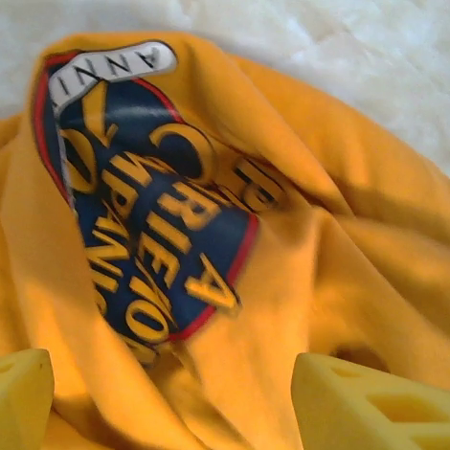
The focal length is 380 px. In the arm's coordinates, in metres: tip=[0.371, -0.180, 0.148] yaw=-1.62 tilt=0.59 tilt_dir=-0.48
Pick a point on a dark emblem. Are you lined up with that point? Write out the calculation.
Dark emblem: pixel (148, 212)
Spot straight below the gripper: (119, 315)
Gap right in the image ~ 0.009 m
Gap up in the image ~ 0.048 m
Image right, in the arm's axes = (cos(yaw), sin(yaw)) = (cos(-1.62), sin(-1.62)) = (-0.049, -0.999)
Image up, in the arm's axes = (-sin(yaw), cos(yaw)) = (0.999, -0.049)
Move = gap right * image right + gap up * image up = 0.009 * (-0.049, -0.999) + 0.048 * (0.999, -0.049) = (0.048, -0.011) m
Goal = tip + move = (0.371, -0.180) + (0.048, -0.011) = (0.419, -0.191) m
Length of the move = sqrt(0.048**2 + (-0.011)**2) = 0.049 m
Lined up (within 0.02 m)? 0.049 >= 0.02, so no
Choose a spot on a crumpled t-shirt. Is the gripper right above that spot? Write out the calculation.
Crumpled t-shirt: pixel (329, 240)
Spot straight below the gripper: (119, 315)
Gap right in the image ~ 0.076 m
Gap up in the image ~ 0.036 m
Image right, in the arm's axes = (cos(yaw), sin(yaw)) = (cos(-1.62), sin(-1.62)) = (-0.049, -0.999)
Image up, in the arm's axes = (-sin(yaw), cos(yaw)) = (0.999, -0.049)
Move = gap right * image right + gap up * image up = 0.076 * (-0.049, -0.999) + 0.036 * (0.999, -0.049) = (0.032, -0.078) m
Goal = tip + move = (0.371, -0.180) + (0.032, -0.078) = (0.403, -0.258) m
Length of the move = sqrt(0.032**2 + (-0.078)**2) = 0.084 m
Lined up (within 0.02 m)? 0.084 >= 0.02, so no
